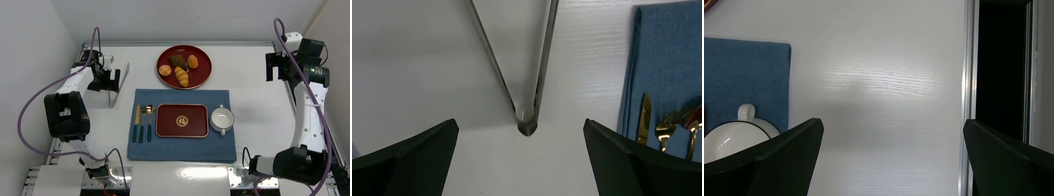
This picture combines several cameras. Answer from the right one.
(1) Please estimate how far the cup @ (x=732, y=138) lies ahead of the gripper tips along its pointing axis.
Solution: 9.7 cm.
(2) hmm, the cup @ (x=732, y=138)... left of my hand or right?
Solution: Left.
